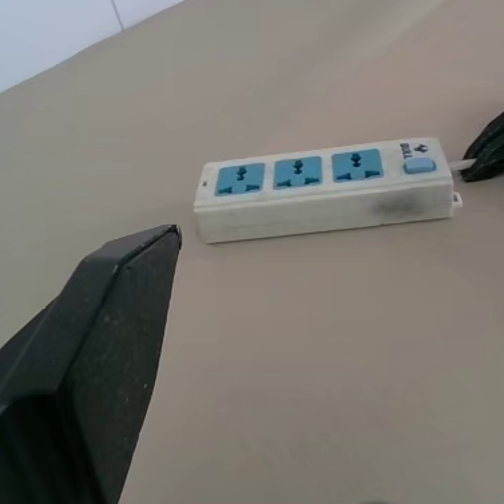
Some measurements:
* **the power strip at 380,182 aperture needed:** 6 centimetres
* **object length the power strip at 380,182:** 17 centimetres
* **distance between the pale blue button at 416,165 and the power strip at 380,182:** 3 centimetres
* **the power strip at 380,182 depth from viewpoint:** 35 centimetres
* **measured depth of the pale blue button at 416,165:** 35 centimetres
